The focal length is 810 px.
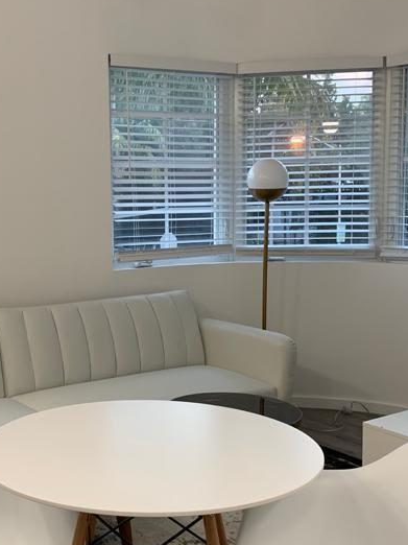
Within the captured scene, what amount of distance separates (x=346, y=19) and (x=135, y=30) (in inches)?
49.9

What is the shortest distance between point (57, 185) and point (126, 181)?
1.60 ft

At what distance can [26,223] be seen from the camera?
4183mm

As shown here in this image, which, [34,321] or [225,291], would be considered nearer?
[34,321]

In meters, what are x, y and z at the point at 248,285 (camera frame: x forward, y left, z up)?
(5.05, -0.27, -0.08)

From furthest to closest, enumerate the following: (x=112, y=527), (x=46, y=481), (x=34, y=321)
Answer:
(x=34, y=321) → (x=112, y=527) → (x=46, y=481)

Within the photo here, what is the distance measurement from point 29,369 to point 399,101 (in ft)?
8.70

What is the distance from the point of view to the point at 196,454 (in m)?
2.04

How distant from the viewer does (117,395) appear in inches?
146

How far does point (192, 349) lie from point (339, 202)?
53.6 inches

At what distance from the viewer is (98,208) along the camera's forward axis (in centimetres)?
445

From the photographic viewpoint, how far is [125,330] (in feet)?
13.7

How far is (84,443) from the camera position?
2.11 m

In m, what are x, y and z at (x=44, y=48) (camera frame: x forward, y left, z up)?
(4.18, 0.84, 1.17)

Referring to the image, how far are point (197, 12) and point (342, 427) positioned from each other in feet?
8.34

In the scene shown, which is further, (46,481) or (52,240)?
(52,240)

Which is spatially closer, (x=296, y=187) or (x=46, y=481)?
(x=46, y=481)

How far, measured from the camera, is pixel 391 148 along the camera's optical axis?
192 inches

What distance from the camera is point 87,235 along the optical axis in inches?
174

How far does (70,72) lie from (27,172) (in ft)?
1.96

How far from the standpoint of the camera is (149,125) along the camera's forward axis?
4.69m

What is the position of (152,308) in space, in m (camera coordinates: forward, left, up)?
(4.33, 0.28, -0.19)

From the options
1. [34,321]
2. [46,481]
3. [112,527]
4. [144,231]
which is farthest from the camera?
[144,231]
